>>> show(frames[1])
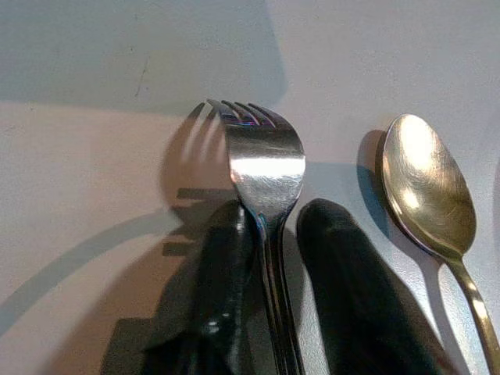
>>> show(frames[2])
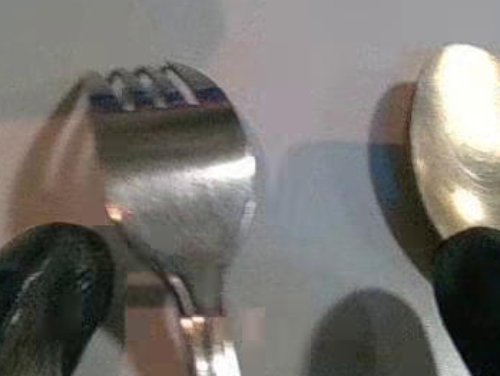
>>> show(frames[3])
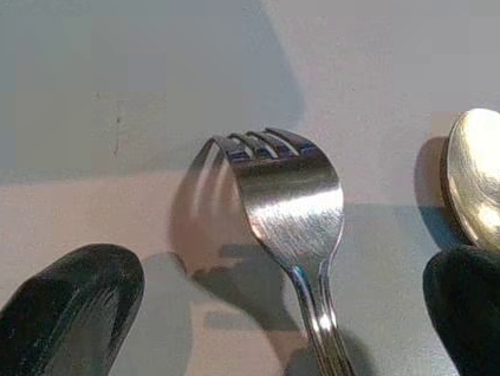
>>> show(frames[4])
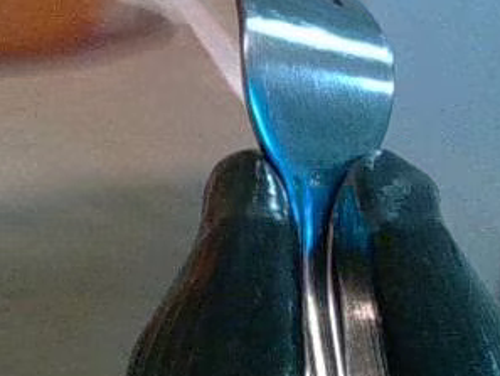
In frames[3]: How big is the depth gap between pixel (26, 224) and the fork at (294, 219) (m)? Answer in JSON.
{"estimate_m": 0.02}
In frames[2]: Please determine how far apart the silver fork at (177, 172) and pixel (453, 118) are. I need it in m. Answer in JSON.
{"estimate_m": 0.07}
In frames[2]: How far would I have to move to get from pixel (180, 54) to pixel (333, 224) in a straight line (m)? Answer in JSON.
{"estimate_m": 0.06}
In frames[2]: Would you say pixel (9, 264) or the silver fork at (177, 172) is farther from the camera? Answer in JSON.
{"estimate": "silver fork at (177, 172)"}
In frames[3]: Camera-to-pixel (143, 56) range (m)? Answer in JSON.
{"estimate_m": 0.19}
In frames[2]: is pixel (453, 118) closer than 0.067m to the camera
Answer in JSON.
{"estimate": false}
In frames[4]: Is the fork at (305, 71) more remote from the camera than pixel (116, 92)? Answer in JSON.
{"estimate": false}
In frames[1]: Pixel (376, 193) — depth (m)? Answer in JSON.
{"estimate_m": 0.13}
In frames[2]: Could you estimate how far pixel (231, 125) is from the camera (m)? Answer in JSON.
{"estimate_m": 0.11}
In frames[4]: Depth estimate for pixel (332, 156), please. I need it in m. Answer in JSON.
{"estimate_m": 0.10}
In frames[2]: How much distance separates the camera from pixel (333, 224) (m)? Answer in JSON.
{"estimate_m": 0.13}
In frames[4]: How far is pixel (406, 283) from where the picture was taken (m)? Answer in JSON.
{"estimate_m": 0.07}
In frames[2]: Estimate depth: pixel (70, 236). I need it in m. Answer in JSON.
{"estimate_m": 0.09}
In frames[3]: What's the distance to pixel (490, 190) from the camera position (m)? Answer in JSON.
{"estimate_m": 0.15}
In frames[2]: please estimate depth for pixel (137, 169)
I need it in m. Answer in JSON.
{"estimate_m": 0.10}
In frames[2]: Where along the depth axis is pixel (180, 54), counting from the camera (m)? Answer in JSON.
{"estimate_m": 0.15}
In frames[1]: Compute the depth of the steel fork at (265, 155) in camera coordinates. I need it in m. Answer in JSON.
{"estimate_m": 0.10}
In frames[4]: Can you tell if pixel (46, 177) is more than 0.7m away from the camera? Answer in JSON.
{"estimate": false}
